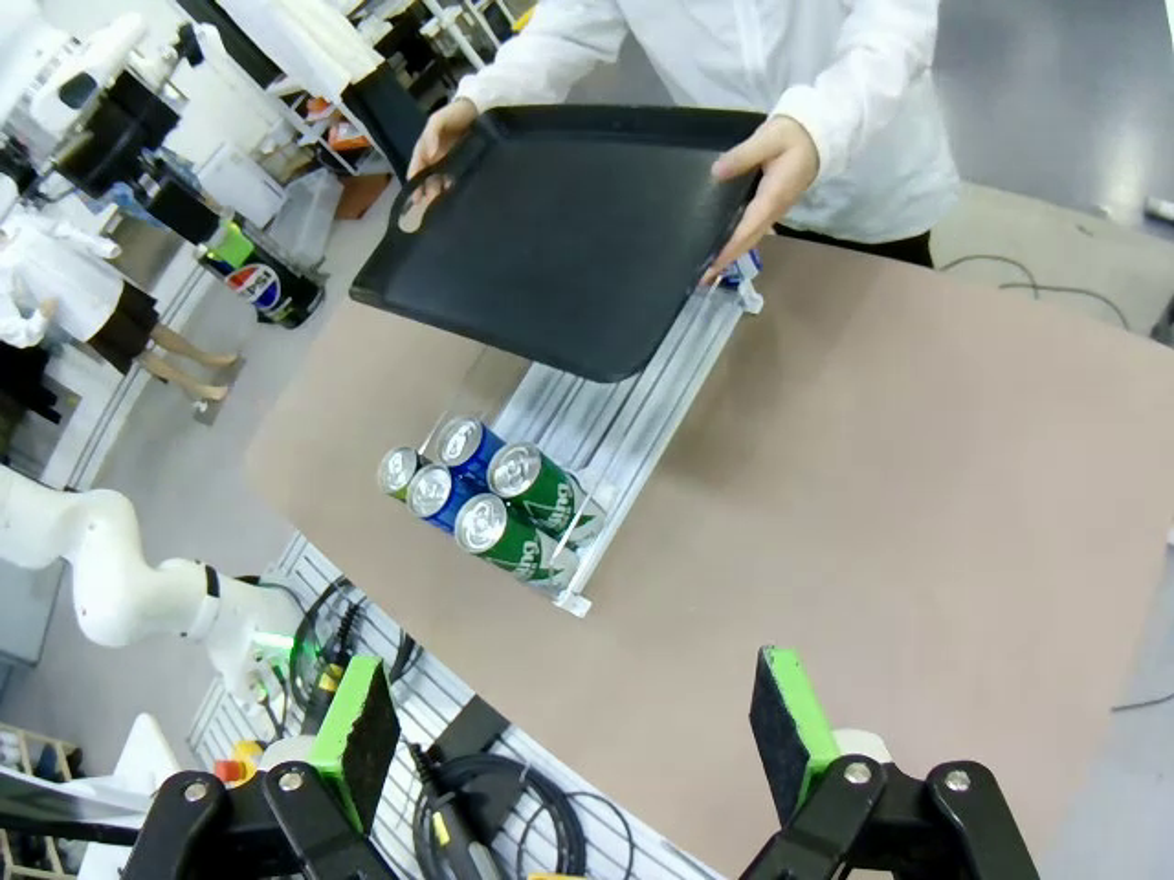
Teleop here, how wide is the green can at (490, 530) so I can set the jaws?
4.7 centimeters.
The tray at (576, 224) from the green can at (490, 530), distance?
28.7 centimeters.
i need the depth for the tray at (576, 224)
59.0 centimeters.
